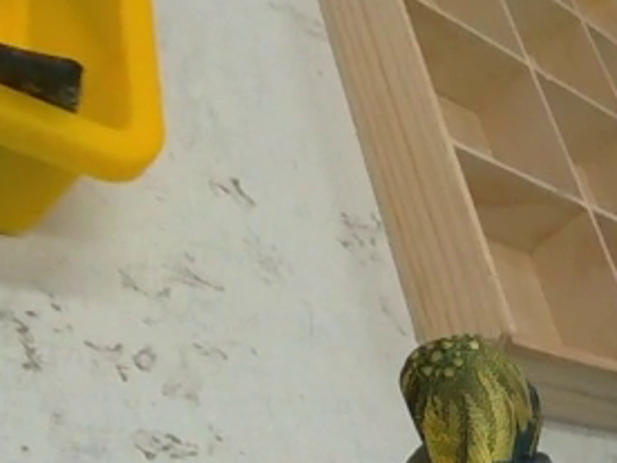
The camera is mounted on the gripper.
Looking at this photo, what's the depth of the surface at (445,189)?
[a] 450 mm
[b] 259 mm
[a] 450 mm
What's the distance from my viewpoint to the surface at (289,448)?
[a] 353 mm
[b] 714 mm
[a] 353 mm
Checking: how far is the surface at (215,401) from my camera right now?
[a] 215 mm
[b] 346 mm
[b] 346 mm
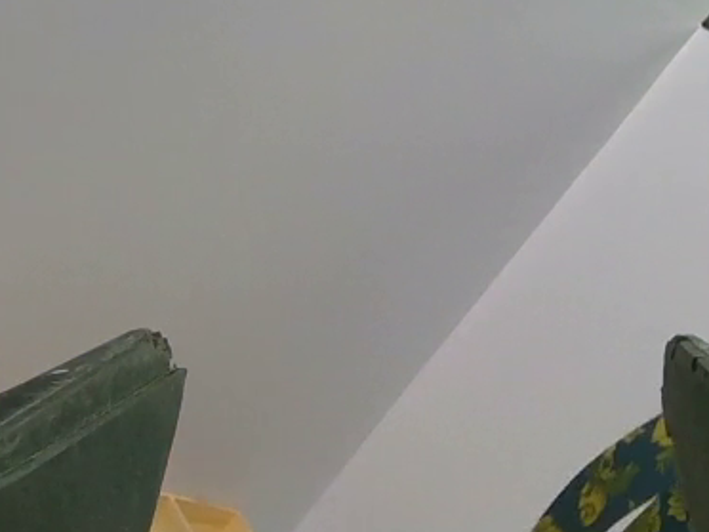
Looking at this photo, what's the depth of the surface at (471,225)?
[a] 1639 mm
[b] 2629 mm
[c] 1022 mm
[c] 1022 mm
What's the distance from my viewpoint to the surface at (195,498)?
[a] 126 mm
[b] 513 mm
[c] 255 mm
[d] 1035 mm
[d] 1035 mm
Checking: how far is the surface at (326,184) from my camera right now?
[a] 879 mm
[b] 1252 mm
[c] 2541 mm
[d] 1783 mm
[a] 879 mm
